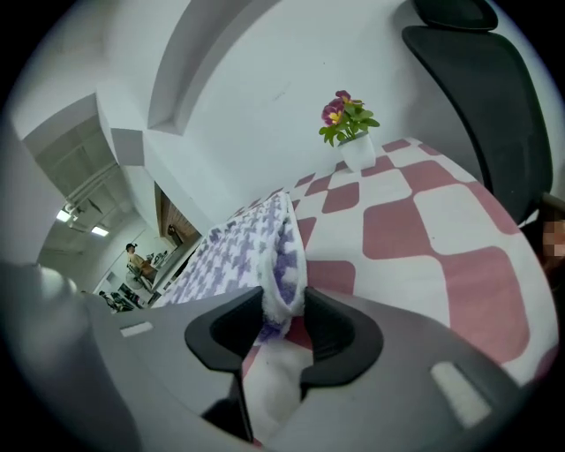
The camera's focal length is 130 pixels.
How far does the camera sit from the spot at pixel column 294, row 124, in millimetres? 383 mm, roughly.
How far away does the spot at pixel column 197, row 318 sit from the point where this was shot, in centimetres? Approximately 5.2 cm.
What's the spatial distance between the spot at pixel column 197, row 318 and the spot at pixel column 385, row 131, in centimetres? Looks like 52.0 cm.
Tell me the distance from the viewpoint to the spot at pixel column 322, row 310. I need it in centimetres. It's about 7.3 cm away.
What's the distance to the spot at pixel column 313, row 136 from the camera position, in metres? Estimated at 0.387 m.
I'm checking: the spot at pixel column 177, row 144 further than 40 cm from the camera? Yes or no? yes
